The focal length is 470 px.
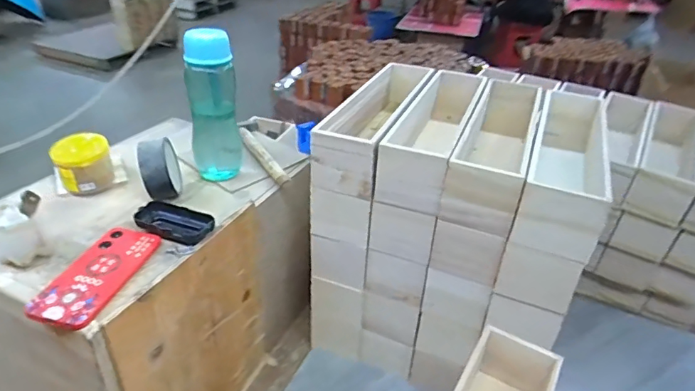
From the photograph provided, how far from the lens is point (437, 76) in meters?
0.929

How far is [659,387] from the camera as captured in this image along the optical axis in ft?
2.810

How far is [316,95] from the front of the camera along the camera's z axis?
204.1 centimetres

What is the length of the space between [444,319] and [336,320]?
207 millimetres

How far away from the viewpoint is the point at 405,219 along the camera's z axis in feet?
2.312

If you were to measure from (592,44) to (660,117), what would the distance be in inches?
61.42

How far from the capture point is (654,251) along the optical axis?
34.92 inches

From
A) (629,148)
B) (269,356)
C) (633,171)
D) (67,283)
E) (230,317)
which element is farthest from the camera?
(629,148)

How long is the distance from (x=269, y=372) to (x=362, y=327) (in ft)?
0.671

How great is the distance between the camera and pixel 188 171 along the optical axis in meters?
0.792

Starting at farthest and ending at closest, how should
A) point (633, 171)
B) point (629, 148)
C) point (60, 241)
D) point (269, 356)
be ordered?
point (629, 148) → point (269, 356) → point (633, 171) → point (60, 241)

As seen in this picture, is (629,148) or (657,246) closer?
(657,246)

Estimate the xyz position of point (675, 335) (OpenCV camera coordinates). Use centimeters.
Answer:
(65.8, 28.0, 94.4)

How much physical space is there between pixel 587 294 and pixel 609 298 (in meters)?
0.045

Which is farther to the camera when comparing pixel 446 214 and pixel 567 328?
pixel 567 328

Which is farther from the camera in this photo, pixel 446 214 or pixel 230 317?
pixel 230 317

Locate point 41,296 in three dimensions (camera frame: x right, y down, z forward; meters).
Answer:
(-0.349, 0.115, 0.537)

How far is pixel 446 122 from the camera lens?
0.964 m

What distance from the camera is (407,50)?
7.846ft

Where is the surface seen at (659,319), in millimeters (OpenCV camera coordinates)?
(661, 262, 997)

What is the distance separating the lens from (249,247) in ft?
2.442

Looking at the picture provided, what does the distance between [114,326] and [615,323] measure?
90.3 cm

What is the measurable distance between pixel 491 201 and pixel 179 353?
477 millimetres
